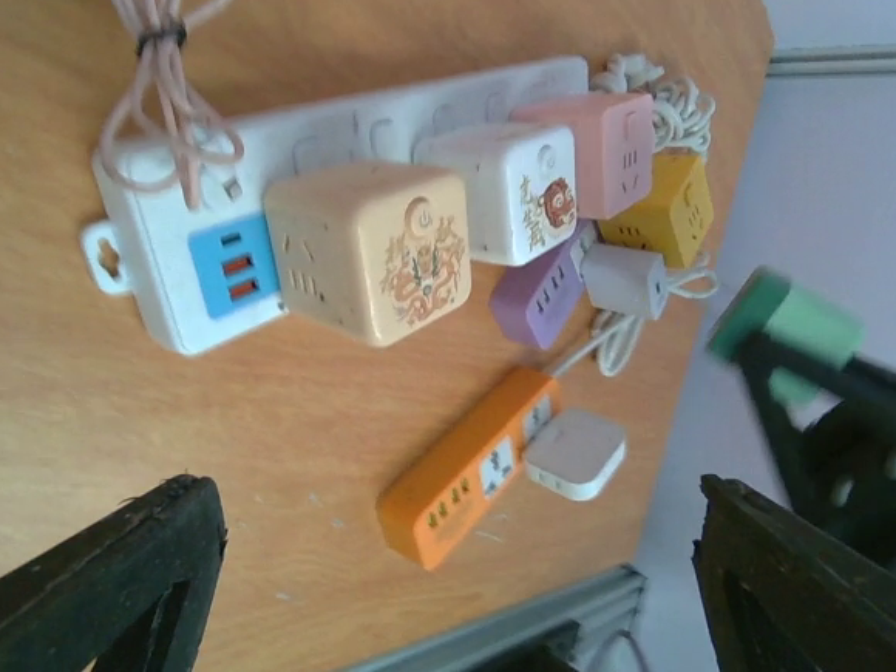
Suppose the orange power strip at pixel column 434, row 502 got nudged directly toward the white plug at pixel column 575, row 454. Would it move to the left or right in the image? right
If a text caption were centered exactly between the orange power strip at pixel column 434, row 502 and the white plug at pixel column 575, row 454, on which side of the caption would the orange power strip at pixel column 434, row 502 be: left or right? left
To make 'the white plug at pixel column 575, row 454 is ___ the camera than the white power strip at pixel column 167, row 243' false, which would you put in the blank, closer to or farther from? closer to
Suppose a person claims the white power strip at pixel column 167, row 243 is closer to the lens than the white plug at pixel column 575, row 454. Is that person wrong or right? right
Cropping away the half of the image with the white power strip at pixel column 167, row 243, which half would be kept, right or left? right
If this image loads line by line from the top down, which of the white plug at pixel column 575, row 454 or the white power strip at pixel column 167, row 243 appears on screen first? the white power strip
